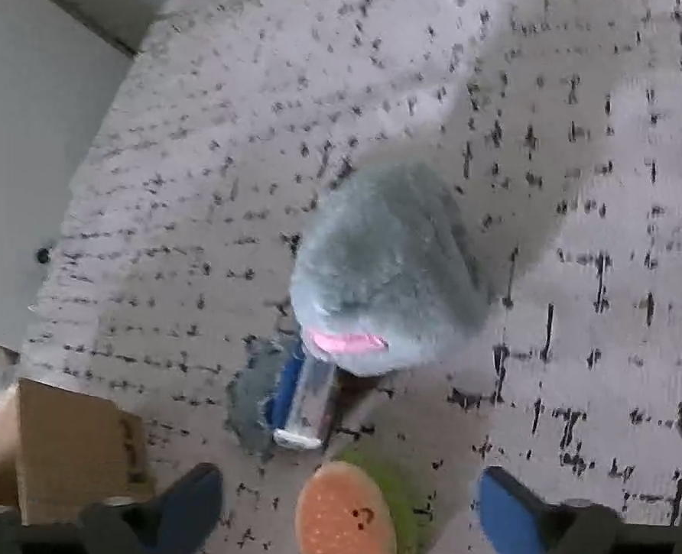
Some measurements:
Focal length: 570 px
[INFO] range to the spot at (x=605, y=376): 20.3 cm
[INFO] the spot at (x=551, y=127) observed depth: 26.1 cm
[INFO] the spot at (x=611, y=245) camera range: 22.2 cm
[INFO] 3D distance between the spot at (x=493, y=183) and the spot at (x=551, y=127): 4.1 cm
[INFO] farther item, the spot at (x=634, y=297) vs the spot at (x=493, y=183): the spot at (x=493, y=183)
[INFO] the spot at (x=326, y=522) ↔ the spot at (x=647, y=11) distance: 30.7 cm
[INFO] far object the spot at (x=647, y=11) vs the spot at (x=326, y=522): the spot at (x=647, y=11)
